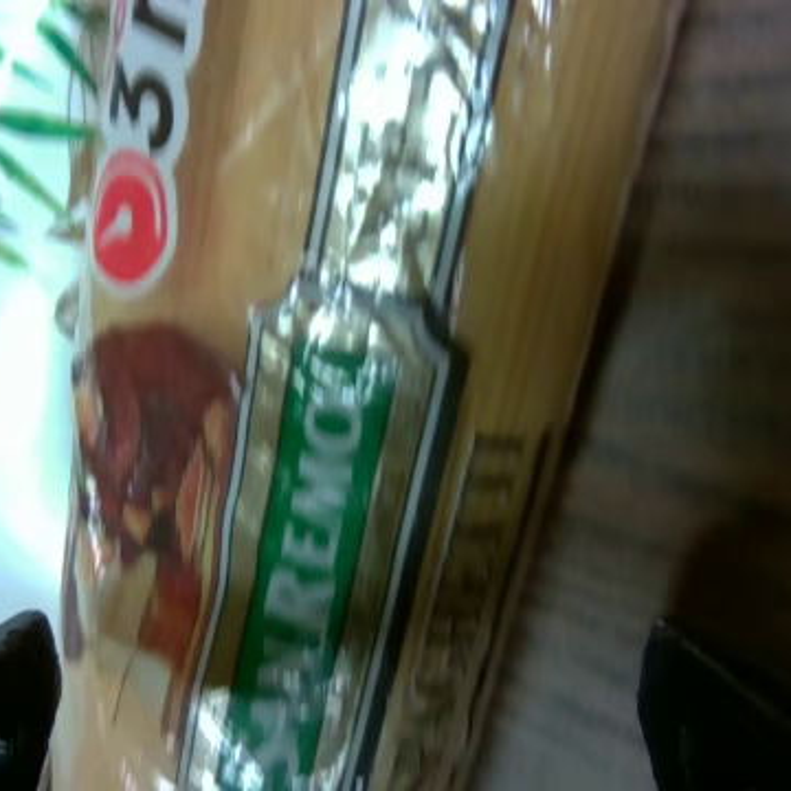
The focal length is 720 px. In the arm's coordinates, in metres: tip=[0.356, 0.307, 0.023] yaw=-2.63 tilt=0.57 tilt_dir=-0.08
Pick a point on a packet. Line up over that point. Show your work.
Packet: pixel (363, 161)
Where the gripper would land: (343, 653)
Error right in the image ≈ 0.004 m
Error up in the image ≈ 0.063 m
Image right, in the arm's axes = (cos(yaw), sin(yaw)) = (cos(-2.63), sin(-2.63)) = (-0.872, -0.490)
Image up, in the arm's axes = (-sin(yaw), cos(yaw)) = (0.490, -0.872)
Move = error right * image right + error up * image up = 0.004 * (-0.872, -0.490) + 0.063 * (0.490, -0.872) = (0.027, -0.057) m
Target = tip + move = (0.356, 0.307) + (0.027, -0.057) = (0.383, 0.250) m
Distance to move = sqrt(0.027^2 + (-0.057)^2) = 0.063 m
Lined up before the move (within 0.02 m)? 0.063 >= 0.02, so no
